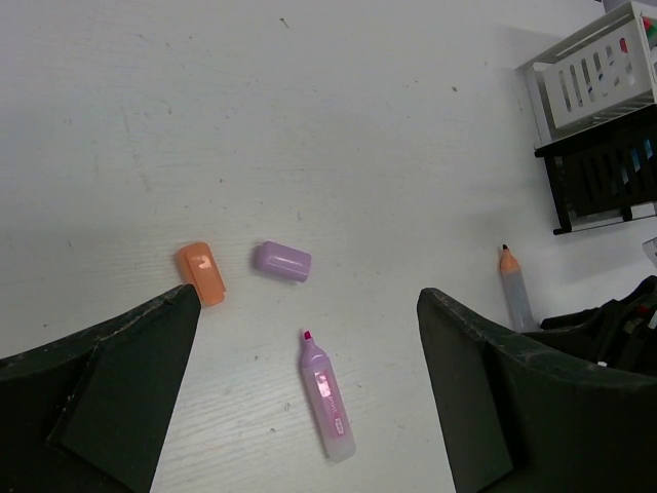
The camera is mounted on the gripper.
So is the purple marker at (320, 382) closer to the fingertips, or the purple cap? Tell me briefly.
The purple cap is the closer one.
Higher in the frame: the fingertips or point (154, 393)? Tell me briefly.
The fingertips are higher in the frame.
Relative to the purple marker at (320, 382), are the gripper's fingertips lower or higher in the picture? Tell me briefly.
The gripper's fingertips are higher in the picture.
